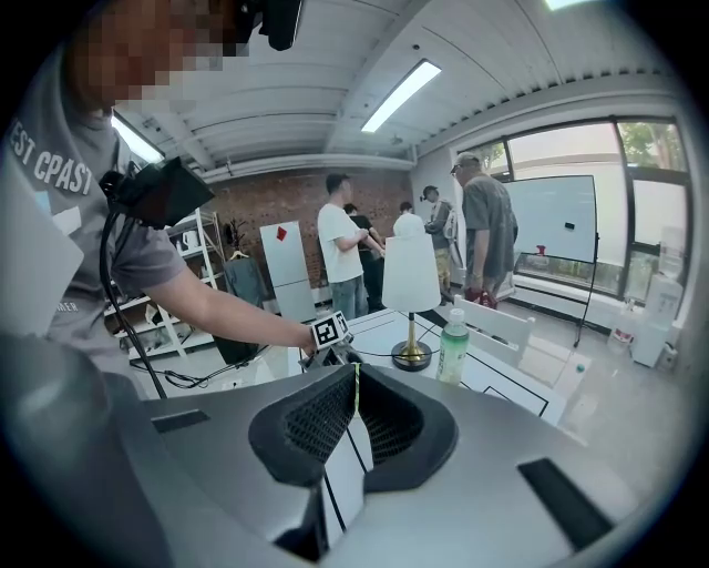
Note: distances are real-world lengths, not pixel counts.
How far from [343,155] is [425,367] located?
303.1 centimetres

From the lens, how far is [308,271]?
2956mm

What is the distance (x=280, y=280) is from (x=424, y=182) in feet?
10.976

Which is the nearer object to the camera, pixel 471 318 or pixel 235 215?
pixel 471 318

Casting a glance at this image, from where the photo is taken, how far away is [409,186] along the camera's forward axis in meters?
3.424

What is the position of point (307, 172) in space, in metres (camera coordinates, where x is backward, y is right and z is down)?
(-2.590, -0.843, -1.956)

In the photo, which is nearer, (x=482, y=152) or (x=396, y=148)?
(x=482, y=152)

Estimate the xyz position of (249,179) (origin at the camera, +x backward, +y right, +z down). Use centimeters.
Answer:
(-224.9, -174.4, -172.6)

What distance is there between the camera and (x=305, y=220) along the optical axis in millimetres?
2767

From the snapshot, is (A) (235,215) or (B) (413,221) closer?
(B) (413,221)

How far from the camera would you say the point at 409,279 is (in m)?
0.383

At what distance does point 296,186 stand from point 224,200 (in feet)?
4.050

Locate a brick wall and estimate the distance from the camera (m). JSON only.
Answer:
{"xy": [265, 199], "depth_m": 2.433}

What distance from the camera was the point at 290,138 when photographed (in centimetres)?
202.2

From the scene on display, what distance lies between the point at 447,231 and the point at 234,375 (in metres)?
3.237

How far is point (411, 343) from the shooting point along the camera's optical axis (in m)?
0.477

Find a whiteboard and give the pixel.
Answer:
(550, 216)

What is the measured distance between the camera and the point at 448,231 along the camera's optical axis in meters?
2.159

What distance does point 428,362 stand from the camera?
1.517ft
